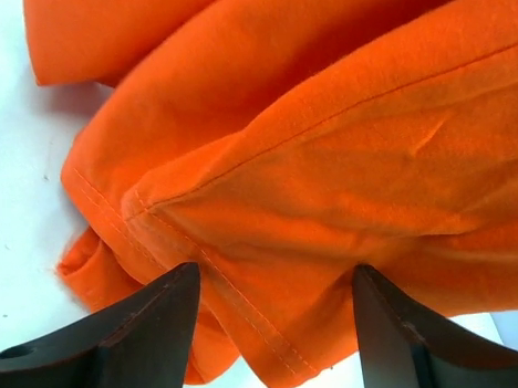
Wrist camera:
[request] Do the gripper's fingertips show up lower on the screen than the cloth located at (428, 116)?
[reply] Yes.
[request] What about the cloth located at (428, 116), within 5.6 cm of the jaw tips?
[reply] No.
